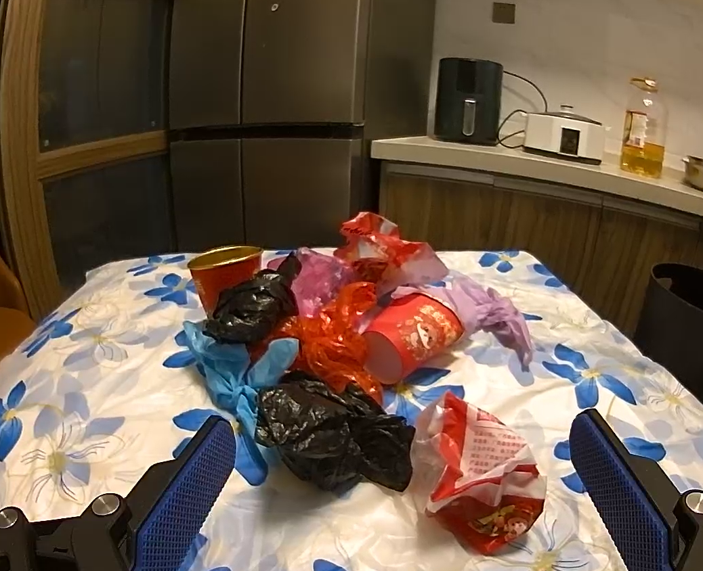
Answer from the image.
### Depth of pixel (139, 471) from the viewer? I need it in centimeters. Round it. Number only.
24

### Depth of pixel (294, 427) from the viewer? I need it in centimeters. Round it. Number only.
21

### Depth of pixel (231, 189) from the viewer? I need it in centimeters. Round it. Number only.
119

